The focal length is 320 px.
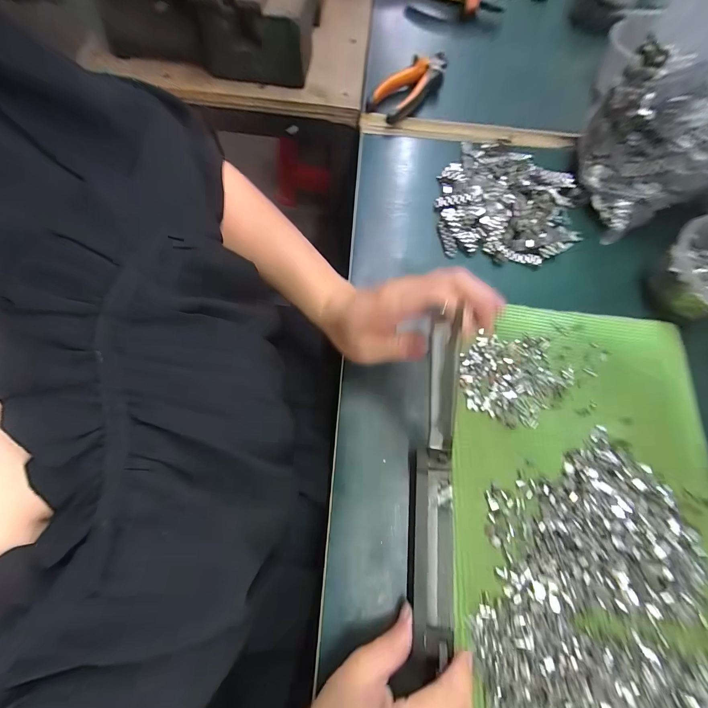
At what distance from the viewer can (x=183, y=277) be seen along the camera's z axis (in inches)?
7.55

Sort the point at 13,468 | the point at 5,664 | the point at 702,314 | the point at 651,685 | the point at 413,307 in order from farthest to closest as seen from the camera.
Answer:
the point at 702,314
the point at 651,685
the point at 413,307
the point at 13,468
the point at 5,664

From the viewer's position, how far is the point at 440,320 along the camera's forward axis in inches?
7.86

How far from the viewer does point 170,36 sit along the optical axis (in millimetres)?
462

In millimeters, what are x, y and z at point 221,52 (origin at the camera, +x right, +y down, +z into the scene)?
(-181, -411, 434)

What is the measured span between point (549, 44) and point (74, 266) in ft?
2.828

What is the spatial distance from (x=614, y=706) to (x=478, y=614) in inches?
3.84

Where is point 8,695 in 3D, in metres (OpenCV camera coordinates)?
(-0.126, 0.125, 0.116)

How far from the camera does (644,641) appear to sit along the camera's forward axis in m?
0.251

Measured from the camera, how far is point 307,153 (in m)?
0.532

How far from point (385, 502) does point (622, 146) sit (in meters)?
0.453

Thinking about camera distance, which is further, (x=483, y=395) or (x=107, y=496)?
(x=483, y=395)

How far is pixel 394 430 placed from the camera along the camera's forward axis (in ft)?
0.976

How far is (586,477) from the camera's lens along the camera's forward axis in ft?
0.938

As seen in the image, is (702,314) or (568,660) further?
(702,314)

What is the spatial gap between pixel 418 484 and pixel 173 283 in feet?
0.786

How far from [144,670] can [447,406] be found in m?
0.210

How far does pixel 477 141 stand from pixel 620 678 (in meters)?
0.566

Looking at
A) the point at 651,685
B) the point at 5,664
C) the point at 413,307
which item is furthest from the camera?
the point at 651,685

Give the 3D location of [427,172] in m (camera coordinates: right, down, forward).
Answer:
(0.093, -0.229, 0.402)

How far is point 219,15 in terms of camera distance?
40.0cm

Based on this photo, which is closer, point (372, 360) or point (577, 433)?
point (372, 360)

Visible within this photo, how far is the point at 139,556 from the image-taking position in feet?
0.440
